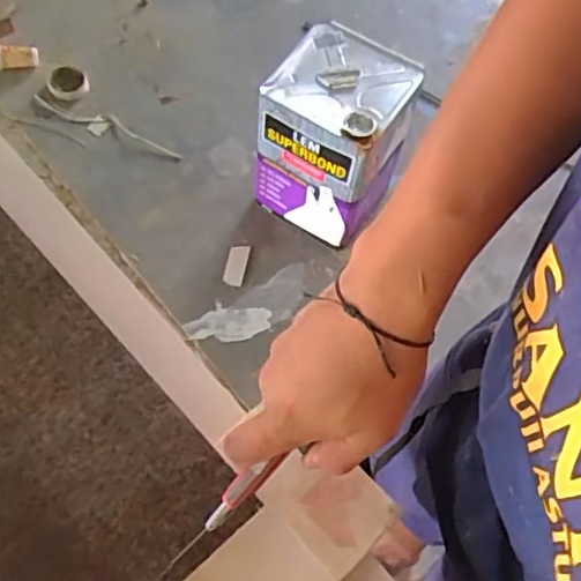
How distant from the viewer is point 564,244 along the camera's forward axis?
0.942ft

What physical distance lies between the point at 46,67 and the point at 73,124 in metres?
0.169

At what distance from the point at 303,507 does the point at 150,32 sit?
153.2 centimetres

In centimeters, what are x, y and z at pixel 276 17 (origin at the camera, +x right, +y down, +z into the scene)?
(-3.5, -69.8, 174.2)

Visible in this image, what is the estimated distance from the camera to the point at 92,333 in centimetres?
44.7

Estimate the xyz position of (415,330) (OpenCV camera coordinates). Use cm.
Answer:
(5.9, 1.9, 32.2)

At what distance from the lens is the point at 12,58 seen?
1565mm

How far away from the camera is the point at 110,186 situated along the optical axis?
1.495 m

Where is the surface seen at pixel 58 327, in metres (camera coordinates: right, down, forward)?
(-0.154, 0.025, 0.449)

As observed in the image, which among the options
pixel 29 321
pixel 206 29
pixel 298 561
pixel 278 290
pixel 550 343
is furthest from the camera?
pixel 206 29

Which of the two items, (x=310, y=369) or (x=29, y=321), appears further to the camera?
(x=29, y=321)

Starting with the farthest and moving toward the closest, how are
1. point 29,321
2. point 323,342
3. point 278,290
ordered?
point 278,290 > point 29,321 > point 323,342

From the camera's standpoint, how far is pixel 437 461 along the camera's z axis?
0.511m

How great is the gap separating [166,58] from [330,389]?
1.485 meters

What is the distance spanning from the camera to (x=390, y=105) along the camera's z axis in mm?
1204

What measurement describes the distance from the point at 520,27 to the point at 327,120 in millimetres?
876

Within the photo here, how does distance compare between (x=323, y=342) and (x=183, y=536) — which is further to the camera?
(x=183, y=536)

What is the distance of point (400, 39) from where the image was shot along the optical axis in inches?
70.19

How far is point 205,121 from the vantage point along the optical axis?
156.3cm

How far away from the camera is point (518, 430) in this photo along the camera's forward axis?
33.5cm

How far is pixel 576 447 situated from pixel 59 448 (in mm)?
292

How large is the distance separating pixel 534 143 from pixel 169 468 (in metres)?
0.272

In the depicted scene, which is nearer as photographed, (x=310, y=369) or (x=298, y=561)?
(x=310, y=369)
